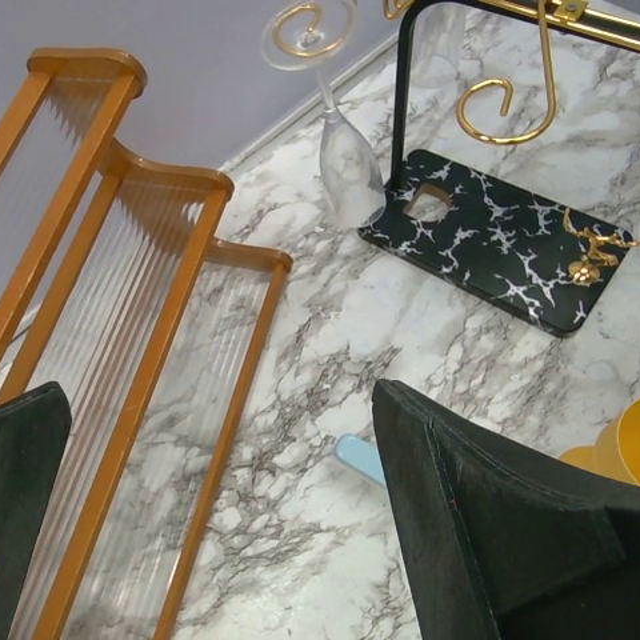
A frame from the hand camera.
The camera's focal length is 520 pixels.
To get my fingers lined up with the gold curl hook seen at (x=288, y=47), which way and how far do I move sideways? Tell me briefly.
Close to 4 cm to the right.
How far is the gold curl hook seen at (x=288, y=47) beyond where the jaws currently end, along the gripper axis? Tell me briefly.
Approx. 31 cm.
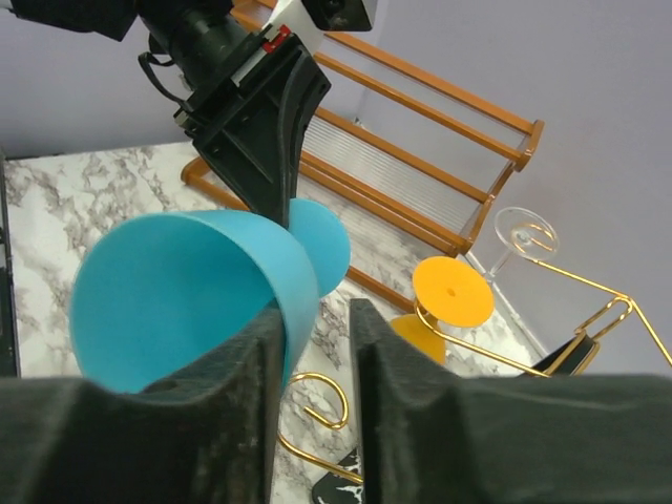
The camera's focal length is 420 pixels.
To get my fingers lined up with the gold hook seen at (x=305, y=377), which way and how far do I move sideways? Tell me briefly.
Close to 4 cm to the left.
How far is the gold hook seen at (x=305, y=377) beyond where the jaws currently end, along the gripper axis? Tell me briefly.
Approx. 15 cm.
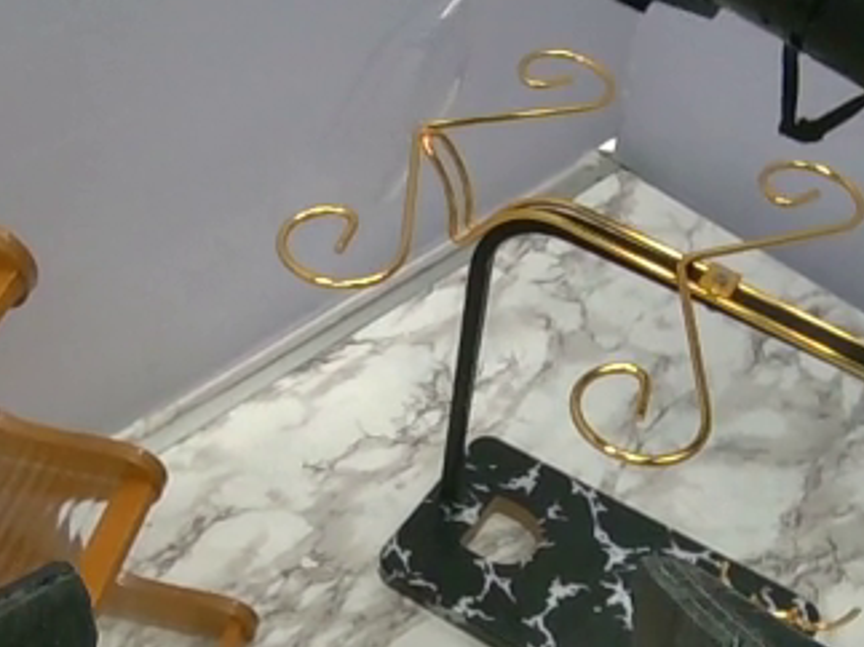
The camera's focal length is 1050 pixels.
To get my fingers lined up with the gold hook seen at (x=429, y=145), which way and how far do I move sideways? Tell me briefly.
Close to 2 cm to the right.
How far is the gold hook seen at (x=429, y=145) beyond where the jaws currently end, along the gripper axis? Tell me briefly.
Approx. 36 cm.
